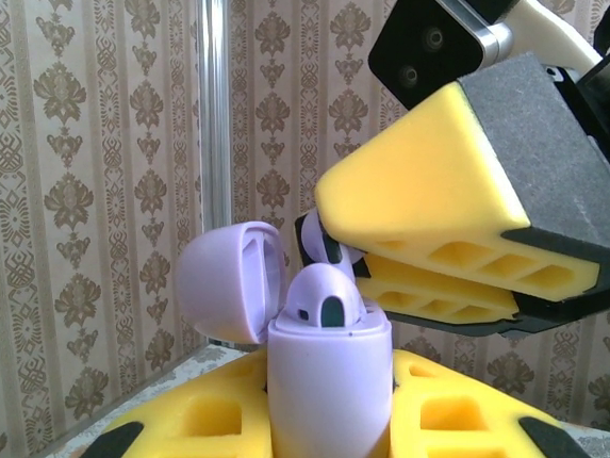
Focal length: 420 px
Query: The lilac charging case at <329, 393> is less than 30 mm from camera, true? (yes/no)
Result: No
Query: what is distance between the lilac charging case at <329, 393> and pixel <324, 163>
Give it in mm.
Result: 672
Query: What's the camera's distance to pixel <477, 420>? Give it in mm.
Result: 63
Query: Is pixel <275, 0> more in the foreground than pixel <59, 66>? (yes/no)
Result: No
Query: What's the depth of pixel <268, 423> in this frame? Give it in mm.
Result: 62
